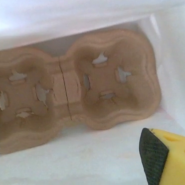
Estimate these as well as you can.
> Relative to my fingertips, how far to the side is the brown cup carrier at (x=63, y=87)? Answer in a sentence.
The TCP must translate sideways to align with the brown cup carrier at (x=63, y=87), by 0.004 meters left.
> Tell me how much farther the gripper must advance to line up with the brown cup carrier at (x=63, y=87). Answer in a sentence.
Measured along the approach axis, the fingertips are short of the brown cup carrier at (x=63, y=87) by 0.114 meters.
